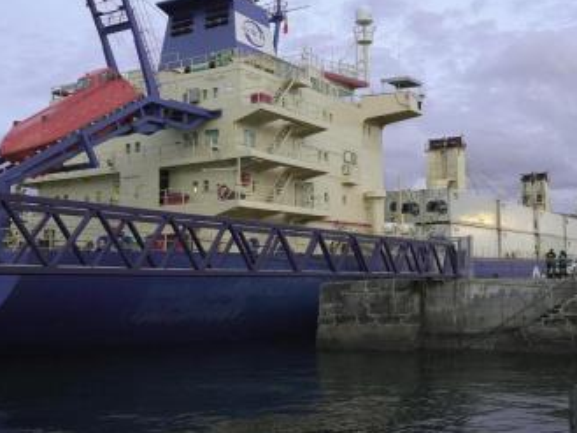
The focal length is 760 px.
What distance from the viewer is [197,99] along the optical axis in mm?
26547

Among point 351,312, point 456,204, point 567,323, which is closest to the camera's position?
point 567,323

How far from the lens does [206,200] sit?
24.9 metres

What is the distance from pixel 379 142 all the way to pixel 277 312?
36.7 feet

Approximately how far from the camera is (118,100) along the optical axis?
24425 mm

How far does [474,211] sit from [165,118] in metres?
21.0

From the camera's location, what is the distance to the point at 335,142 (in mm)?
29752

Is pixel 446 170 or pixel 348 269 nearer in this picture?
pixel 348 269

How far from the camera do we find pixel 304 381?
658 inches

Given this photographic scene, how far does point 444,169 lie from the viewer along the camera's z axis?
45.2 m

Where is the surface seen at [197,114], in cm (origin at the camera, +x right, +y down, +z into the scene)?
(-295, -332, 2512)

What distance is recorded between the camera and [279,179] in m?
26.2

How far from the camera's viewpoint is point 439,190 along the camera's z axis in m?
39.3

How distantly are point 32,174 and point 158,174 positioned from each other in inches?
168

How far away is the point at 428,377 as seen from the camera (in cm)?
1671

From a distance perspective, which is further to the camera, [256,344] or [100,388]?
[256,344]

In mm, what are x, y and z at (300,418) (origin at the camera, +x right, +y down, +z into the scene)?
(210, 3319, 12476)

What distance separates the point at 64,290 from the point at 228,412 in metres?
7.69

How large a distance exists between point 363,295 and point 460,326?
3.21 meters

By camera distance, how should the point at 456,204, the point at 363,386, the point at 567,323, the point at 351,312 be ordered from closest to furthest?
the point at 363,386, the point at 567,323, the point at 351,312, the point at 456,204

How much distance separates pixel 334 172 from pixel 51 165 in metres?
10.6

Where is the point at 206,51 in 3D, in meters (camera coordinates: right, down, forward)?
(-3.07, -6.20, 28.94)
